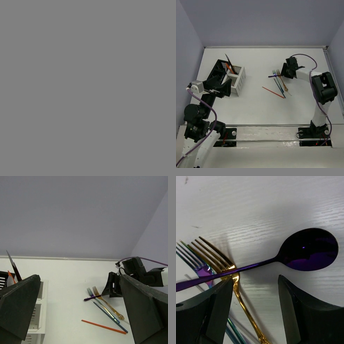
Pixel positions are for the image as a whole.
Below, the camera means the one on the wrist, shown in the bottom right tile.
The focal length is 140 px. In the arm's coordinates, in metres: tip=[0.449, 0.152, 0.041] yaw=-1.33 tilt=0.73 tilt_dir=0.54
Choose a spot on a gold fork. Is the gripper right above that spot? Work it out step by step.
Gold fork: at (223, 265)
Where the gripper would land: (257, 276)
Offset right in the image ≈ -0.041 m
Offset up in the image ≈ 0.012 m
Image right, in the arm's axes = (cos(yaw), sin(yaw)) = (cos(-1.33), sin(-1.33)) = (0.238, -0.971)
Image up, in the arm's axes = (-sin(yaw), cos(yaw)) = (0.971, 0.238)
Move = offset right × image right + offset up × image up = -0.041 × (0.238, -0.971) + 0.012 × (0.971, 0.238) = (0.002, 0.043) m
New position = tip + move = (0.449, 0.152) + (0.002, 0.043) = (0.451, 0.195) m
Length of the move = √(0.002² + 0.043²) = 0.043 m
Lined up (within 0.02 m)? 0.043 ≥ 0.02, so no
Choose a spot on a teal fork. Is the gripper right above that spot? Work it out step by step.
Teal fork: at (189, 254)
Where the gripper would land: (257, 276)
Offset right in the image ≈ -0.087 m
Offset up in the image ≈ 0.024 m
Image right, in the arm's axes = (cos(yaw), sin(yaw)) = (cos(-1.33), sin(-1.33)) = (0.238, -0.971)
Image up, in the arm's axes = (-sin(yaw), cos(yaw)) = (0.971, 0.238)
Move = offset right × image right + offset up × image up = -0.087 × (0.238, -0.971) + 0.024 × (0.971, 0.238) = (0.003, 0.090) m
New position = tip + move = (0.449, 0.152) + (0.003, 0.090) = (0.452, 0.242) m
Length of the move = √(0.003² + 0.090²) = 0.090 m
Lined up (within 0.02 m)? 0.090 ≥ 0.02, so no
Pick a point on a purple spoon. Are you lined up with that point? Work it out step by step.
Purple spoon: at (310, 249)
Where the gripper would land: (257, 276)
Offset right in the image ≈ 0.054 m
Offset up in the image ≈ 0.032 m
Image right, in the arm's axes = (cos(yaw), sin(yaw)) = (cos(-1.33), sin(-1.33)) = (0.238, -0.971)
Image up, in the arm's axes = (-sin(yaw), cos(yaw)) = (0.971, 0.238)
Move = offset right × image right + offset up × image up = 0.054 × (0.238, -0.971) + 0.032 × (0.971, 0.238) = (0.044, -0.045) m
New position = tip + move = (0.449, 0.152) + (0.044, -0.045) = (0.493, 0.107) m
Length of the move = √(0.044² + (-0.045)²) = 0.063 m
Lined up (within 0.02 m)? 0.063 ≥ 0.02, so no
